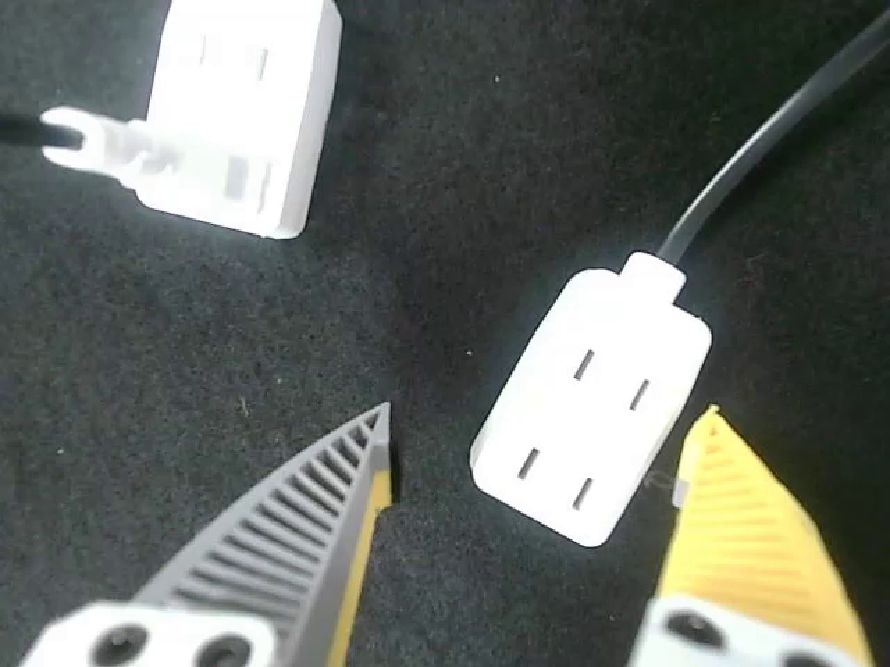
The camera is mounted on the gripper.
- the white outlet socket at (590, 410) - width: 3.0 cm
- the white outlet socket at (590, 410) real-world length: 5.5 cm
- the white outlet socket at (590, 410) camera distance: 11.8 cm
